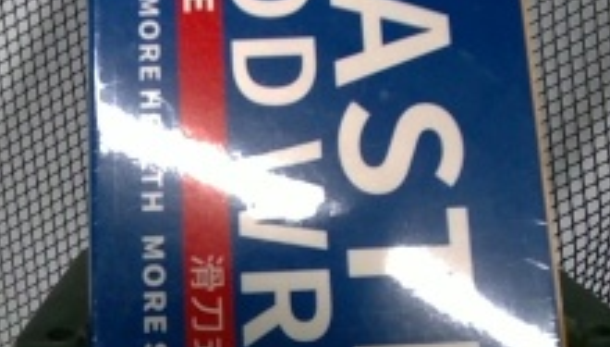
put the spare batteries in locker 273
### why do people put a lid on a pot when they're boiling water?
it keeps the heat in so the water boils faster.

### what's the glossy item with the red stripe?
a box of food wrap

### Report the depth value at the box at x=317, y=220. Give it in cm. A rough figure will do. Leave out the unit.
6

### What's the depth of the spot at x=589, y=9 in this frame in cm? A rough figure will do. Leave out the unit.
17

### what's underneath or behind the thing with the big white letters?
a mesh surface

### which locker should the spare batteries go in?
locker 273

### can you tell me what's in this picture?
it's a close-up of a shiny blue box of food wrap with big white letters and a red stripe, with a mesh surface behind it.

